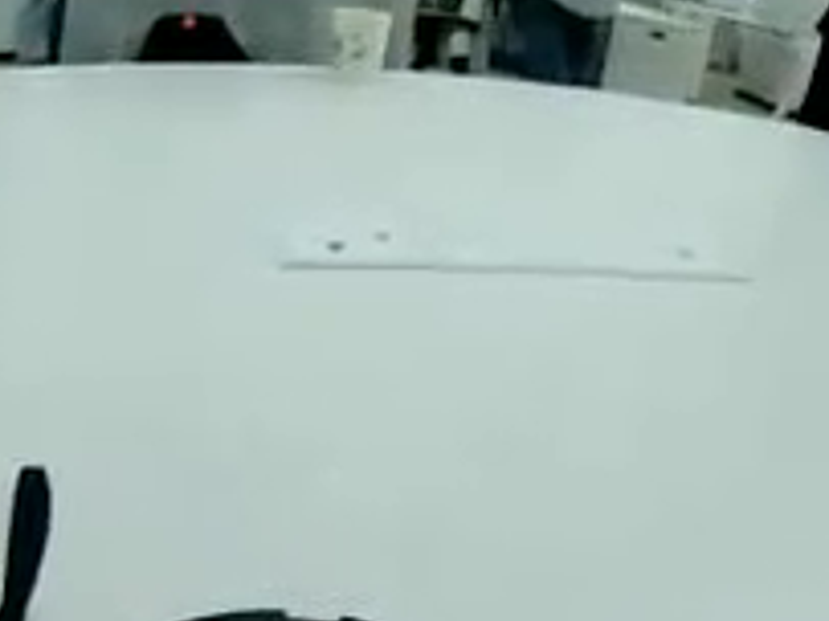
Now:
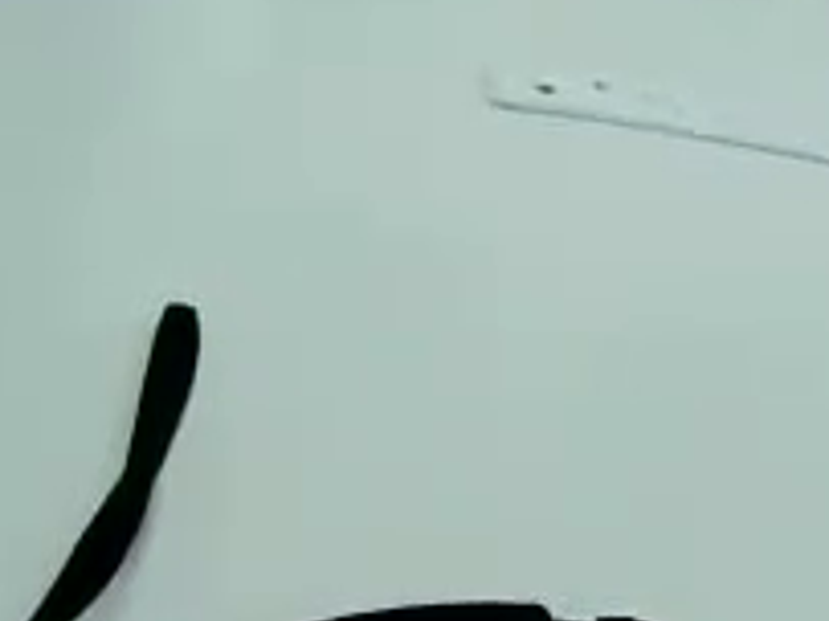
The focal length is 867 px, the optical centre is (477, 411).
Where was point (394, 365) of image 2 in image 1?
[213, 498]
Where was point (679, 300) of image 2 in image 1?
[459, 415]
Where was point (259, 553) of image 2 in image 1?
out of view
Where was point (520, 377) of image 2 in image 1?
[320, 497]
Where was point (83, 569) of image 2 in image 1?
out of view
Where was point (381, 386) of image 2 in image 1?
[204, 516]
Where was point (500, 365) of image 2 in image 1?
[302, 489]
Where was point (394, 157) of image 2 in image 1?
[206, 322]
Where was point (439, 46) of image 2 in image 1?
[244, 216]
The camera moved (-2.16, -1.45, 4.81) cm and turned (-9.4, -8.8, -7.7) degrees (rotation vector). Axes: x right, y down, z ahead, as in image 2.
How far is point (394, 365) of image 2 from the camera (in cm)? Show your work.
Same point in image 1: (213, 498)
Lens distortion: too large to triangulate
Depth by eye ≈ 25.3 cm
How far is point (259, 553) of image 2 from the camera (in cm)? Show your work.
Same point in image 1: out of view, so can't triangulate
Depth by eye ≈ 19.7 cm
